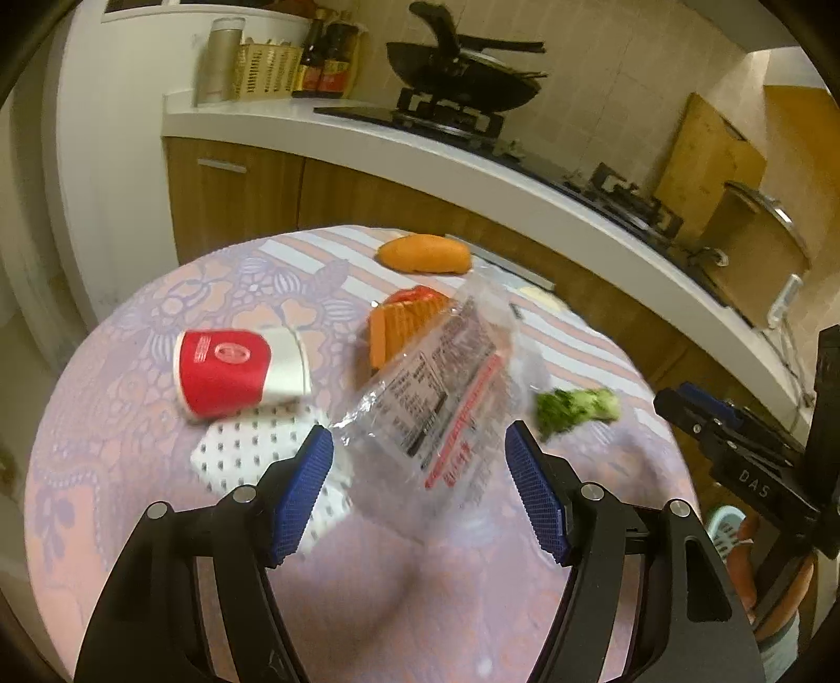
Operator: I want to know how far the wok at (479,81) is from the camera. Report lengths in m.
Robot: 0.394 m, roughly.
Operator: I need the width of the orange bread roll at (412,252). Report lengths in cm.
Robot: Just about 3.6 cm.
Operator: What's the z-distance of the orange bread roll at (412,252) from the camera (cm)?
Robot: Maybe 29.5 cm.
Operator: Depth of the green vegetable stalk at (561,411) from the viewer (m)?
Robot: About 0.215 m.
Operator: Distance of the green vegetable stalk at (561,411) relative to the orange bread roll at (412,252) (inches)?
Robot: They're about 7.5 in apart.
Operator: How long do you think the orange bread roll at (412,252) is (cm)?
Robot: Around 9.1 cm long.
